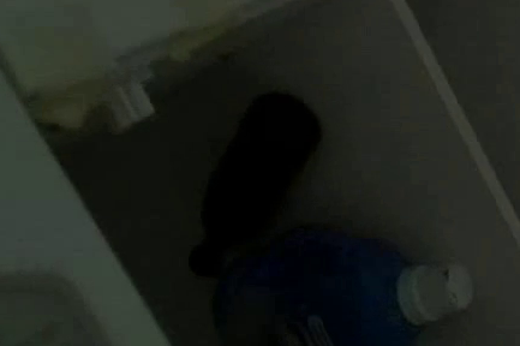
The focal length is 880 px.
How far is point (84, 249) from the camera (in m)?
0.196
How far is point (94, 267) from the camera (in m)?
0.196
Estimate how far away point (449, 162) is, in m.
0.368
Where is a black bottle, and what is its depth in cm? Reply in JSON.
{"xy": [257, 171], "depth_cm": 40.8}
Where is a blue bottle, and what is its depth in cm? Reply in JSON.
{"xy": [350, 305], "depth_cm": 38.7}
